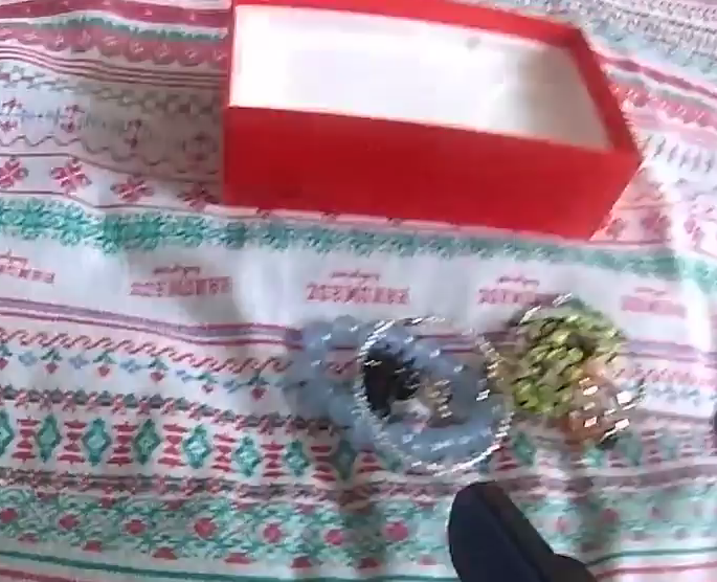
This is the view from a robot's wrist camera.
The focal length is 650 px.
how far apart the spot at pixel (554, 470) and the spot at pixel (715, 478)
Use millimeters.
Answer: Roughly 97 mm in a straight line.
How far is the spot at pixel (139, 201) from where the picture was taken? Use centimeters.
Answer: It's roughly 27.2 cm from the lens.
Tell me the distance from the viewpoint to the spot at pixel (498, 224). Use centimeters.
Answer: Looks like 28.6 cm.
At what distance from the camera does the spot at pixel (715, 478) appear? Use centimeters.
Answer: Its depth is about 26.3 cm.
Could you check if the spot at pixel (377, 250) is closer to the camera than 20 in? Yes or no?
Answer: Yes.
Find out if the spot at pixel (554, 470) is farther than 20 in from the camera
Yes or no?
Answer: No.
